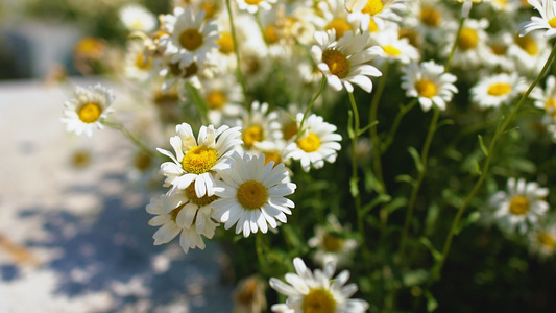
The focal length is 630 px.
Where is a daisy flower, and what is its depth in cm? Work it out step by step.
Location: (198, 157)
Edge pixels: (165, 184), (238, 127)
Size in pixels = √((238 - 165)² + (184 - 127)²) = 93 px
True size ≈ 4.6 cm
Distance = focal length × true size / size in pixels = 630 × 4.6 / 93 = 31.2 cm
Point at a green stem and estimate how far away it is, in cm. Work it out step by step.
Location: (354, 170)
Edge pixels: (352, 93), (362, 245)
Size in pixels = √((362 - 352)² + (245 - 93)²) = 152 px
True size ≈ 8.8 cm
Distance = focal length × true size / size in pixels = 630 × 8.8 / 152 = 36.5 cm
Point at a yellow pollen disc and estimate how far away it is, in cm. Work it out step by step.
Location: (199, 160)
Edge pixels: (182, 166), (217, 153)
Size in pixels = √((217 - 182)² + (166 - 153)²) = 37 px
True size ≈ 1.9 cm
Distance = focal length × true size / size in pixels = 630 × 1.9 / 37 = 32.4 cm
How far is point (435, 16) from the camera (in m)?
0.463
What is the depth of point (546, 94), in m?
0.393
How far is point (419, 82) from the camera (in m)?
0.370
